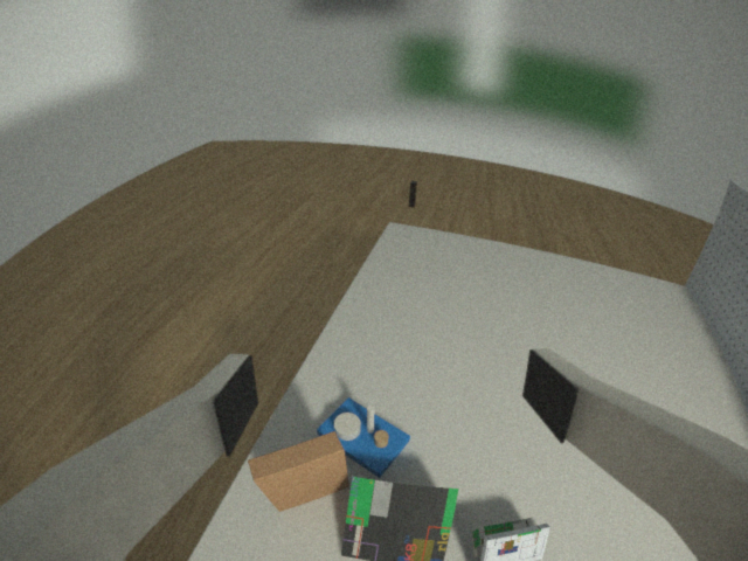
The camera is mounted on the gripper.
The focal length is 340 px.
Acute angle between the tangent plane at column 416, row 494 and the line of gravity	53 degrees
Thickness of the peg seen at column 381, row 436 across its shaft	1.7 centimeters
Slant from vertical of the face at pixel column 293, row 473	1 degree
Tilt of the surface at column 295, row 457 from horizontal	0 degrees
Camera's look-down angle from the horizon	37 degrees
